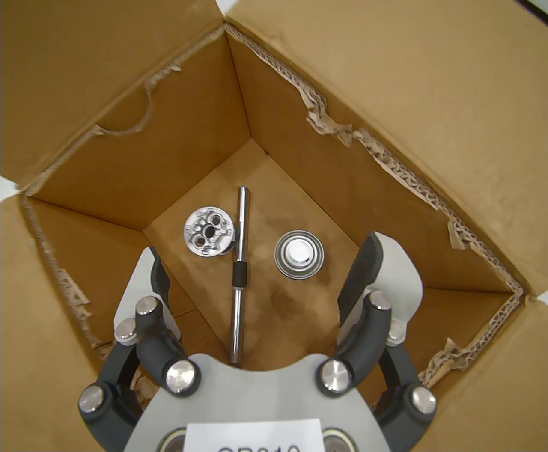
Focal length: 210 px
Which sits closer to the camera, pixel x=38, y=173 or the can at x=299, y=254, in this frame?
The nearer one is pixel x=38, y=173.
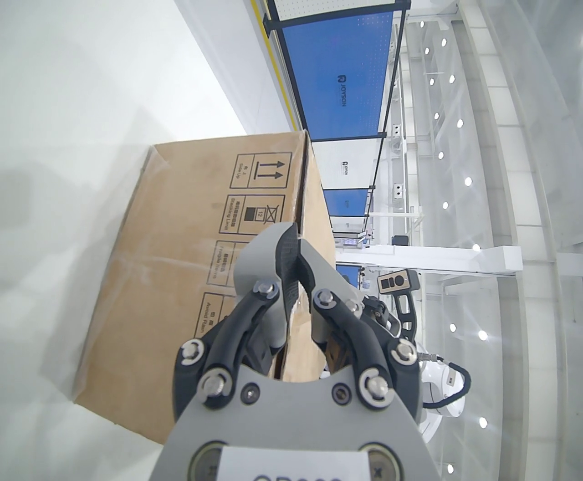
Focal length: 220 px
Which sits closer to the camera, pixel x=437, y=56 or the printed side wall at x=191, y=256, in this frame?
The nearer one is the printed side wall at x=191, y=256.
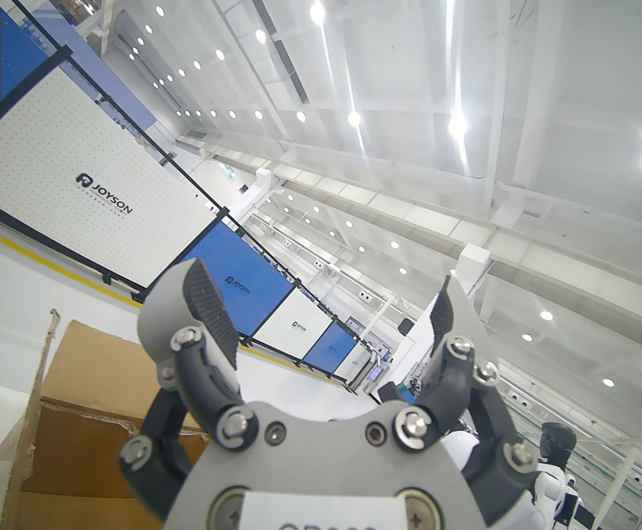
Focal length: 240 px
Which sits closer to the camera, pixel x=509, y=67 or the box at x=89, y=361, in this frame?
The nearer one is the box at x=89, y=361.
